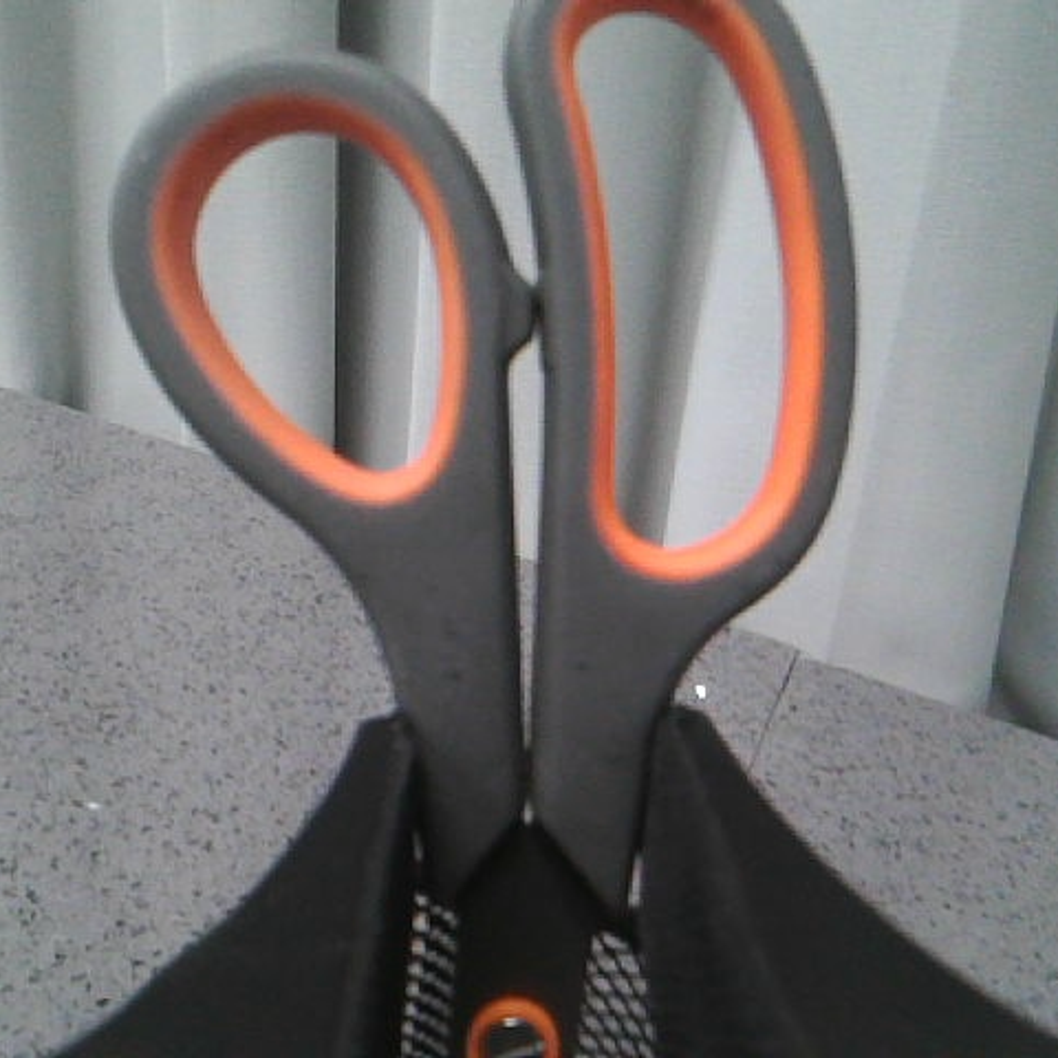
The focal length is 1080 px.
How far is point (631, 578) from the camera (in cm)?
12.6
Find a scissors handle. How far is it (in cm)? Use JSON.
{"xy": [627, 607], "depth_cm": 12.6}
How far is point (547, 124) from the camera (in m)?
0.121
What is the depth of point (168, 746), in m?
0.323
